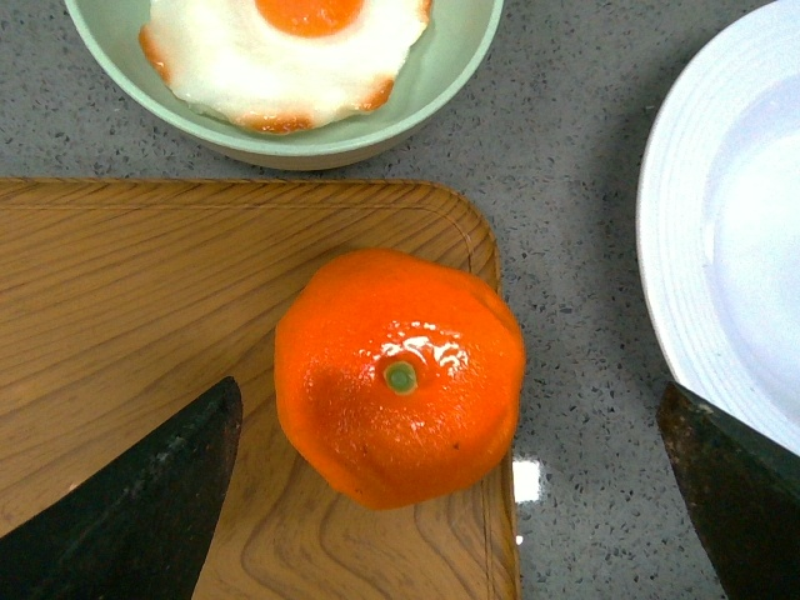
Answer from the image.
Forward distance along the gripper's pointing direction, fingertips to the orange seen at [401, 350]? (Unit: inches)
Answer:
0.9
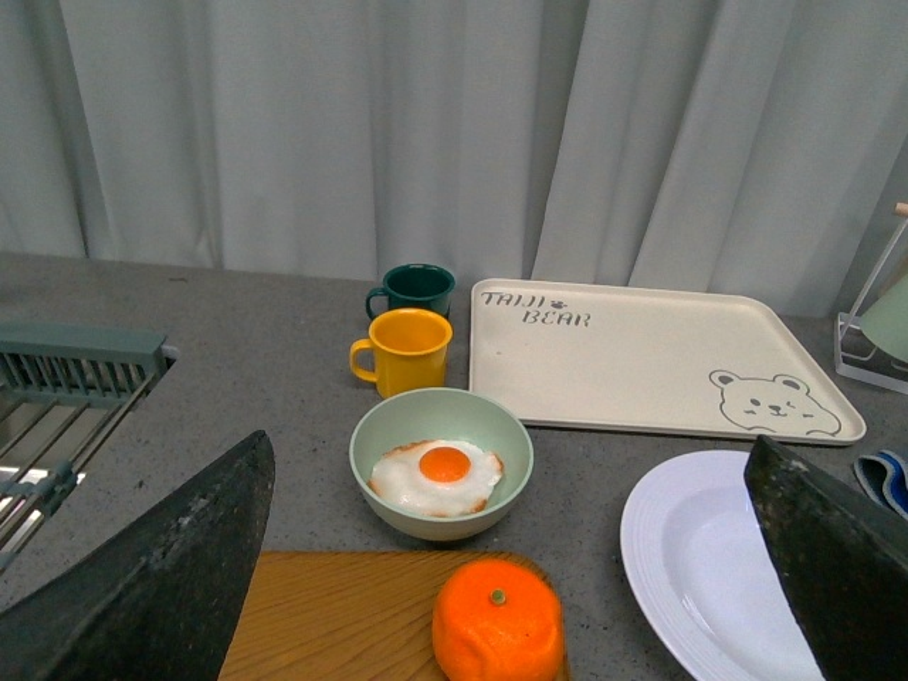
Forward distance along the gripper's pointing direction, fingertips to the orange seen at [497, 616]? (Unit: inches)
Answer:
4.2
